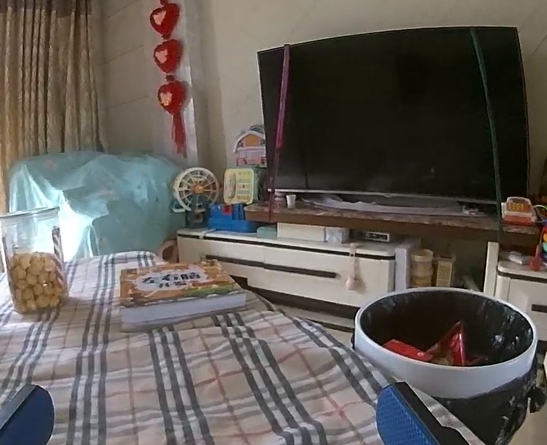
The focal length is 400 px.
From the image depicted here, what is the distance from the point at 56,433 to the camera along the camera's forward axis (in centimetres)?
23.8

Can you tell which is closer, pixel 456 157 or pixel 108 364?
pixel 108 364

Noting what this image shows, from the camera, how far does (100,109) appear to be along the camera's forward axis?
9.117ft

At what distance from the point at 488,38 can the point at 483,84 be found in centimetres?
19.9

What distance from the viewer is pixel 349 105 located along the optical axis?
1660 millimetres

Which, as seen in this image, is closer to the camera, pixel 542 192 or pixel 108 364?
pixel 108 364

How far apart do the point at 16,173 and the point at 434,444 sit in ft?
8.523

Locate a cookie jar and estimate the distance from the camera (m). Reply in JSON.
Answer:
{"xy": [35, 259], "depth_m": 0.489}

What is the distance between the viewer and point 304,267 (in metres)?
1.682

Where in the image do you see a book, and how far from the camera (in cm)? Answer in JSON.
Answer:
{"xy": [176, 291], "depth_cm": 50.0}

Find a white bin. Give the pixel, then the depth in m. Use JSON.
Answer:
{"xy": [449, 375], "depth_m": 0.284}

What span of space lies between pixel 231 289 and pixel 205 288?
0.036 m

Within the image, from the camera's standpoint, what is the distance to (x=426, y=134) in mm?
1491

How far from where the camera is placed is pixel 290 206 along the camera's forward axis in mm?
1820

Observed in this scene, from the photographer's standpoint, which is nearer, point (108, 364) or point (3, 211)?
point (108, 364)

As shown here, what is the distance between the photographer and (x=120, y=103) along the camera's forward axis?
274.0 cm

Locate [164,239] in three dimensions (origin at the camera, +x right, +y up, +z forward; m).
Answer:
(-0.574, -0.086, 2.051)

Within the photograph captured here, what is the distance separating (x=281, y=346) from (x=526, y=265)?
1.252 m

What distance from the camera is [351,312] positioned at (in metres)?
1.592

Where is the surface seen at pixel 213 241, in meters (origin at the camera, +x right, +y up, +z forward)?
(-0.295, -0.093, 1.946)

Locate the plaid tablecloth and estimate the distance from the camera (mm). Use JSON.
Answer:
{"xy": [166, 429], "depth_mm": 253}
